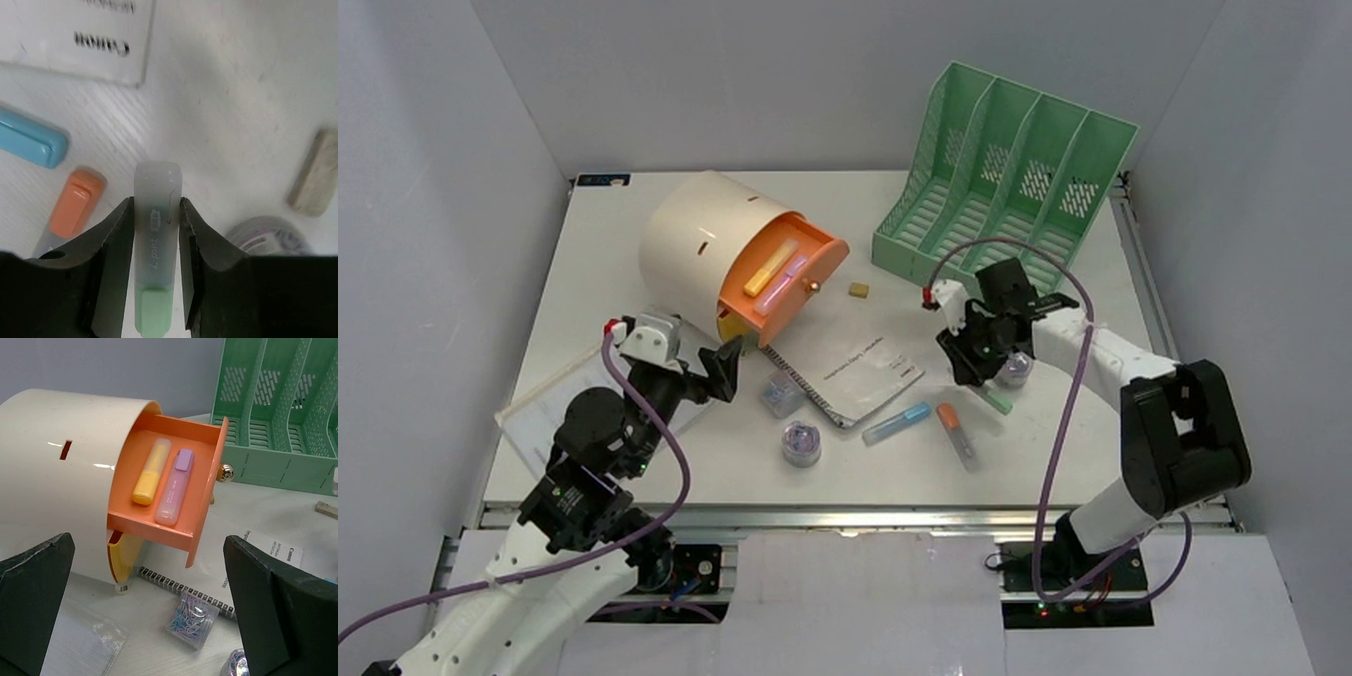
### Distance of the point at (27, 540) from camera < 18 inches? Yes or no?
Yes

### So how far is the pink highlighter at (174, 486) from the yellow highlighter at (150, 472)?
Roughly 1.3 inches

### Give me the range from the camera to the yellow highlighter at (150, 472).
Roughly 12.6 inches

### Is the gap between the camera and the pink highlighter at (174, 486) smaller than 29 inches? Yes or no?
Yes

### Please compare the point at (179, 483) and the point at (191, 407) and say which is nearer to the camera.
The point at (179, 483)

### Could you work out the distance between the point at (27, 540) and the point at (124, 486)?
Roughly 4.9 inches

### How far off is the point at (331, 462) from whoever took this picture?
Roughly 20.7 inches

